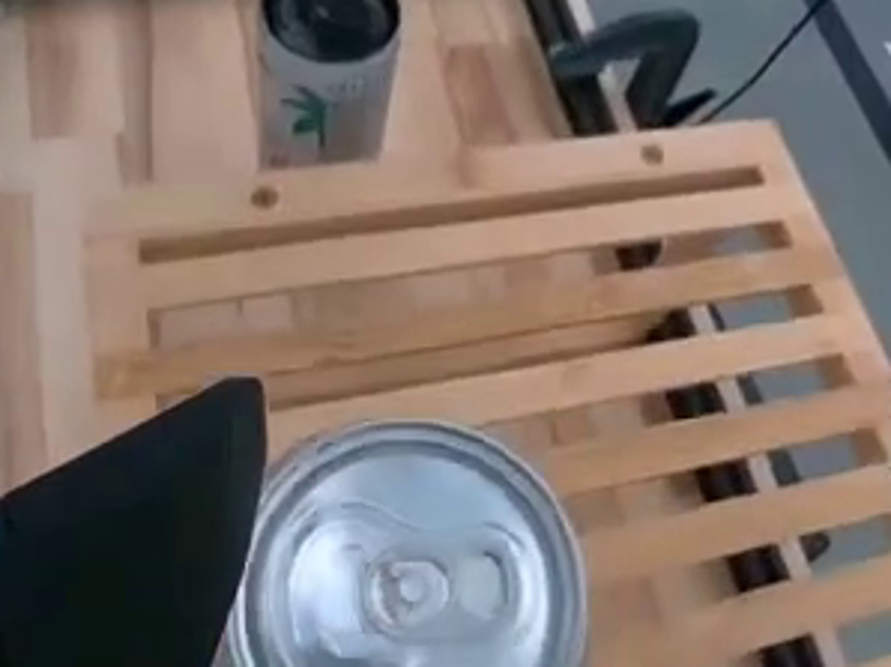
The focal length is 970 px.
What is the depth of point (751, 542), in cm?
28.8
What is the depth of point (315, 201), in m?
0.32
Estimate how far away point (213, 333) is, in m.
0.30
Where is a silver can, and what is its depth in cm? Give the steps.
Location: (333, 13)
Opposite edges: (262, 64), (393, 68)
Size in pixels = sqrt((393 - 262)**2 + (68 - 64)**2) = 131 px
True size ~ 5.1 cm
Depth = focal length * true size / size in pixels = 970 * 5.1 / 131 = 37.8 cm
